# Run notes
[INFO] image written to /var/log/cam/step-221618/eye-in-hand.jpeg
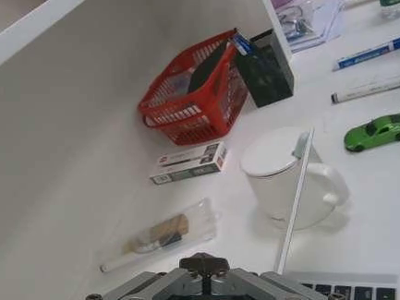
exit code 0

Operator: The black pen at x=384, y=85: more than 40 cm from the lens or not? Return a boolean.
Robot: True
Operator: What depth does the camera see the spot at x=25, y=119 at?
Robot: Approximately 54.4 cm.
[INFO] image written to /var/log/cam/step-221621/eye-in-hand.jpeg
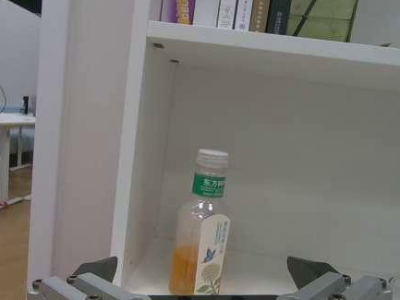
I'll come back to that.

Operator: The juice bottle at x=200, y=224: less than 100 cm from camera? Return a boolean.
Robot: True
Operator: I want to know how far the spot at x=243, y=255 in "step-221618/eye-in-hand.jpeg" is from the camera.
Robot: Approximately 44.6 cm.
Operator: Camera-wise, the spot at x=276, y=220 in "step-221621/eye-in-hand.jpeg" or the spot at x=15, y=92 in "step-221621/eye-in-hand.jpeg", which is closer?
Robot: The spot at x=276, y=220 in "step-221621/eye-in-hand.jpeg".
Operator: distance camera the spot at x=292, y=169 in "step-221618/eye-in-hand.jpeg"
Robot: Approximately 38.7 cm.
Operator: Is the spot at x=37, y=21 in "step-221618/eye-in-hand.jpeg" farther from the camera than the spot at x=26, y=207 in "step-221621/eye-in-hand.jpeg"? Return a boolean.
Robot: False
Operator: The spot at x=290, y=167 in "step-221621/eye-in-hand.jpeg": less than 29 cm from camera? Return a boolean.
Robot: False
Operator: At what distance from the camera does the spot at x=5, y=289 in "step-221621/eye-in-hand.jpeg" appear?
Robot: Approximately 173.4 cm.
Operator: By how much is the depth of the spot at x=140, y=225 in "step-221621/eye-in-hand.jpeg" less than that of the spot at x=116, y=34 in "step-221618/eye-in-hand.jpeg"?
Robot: 20.6 cm.
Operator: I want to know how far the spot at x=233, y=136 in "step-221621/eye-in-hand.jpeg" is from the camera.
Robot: Approximately 66.5 cm.
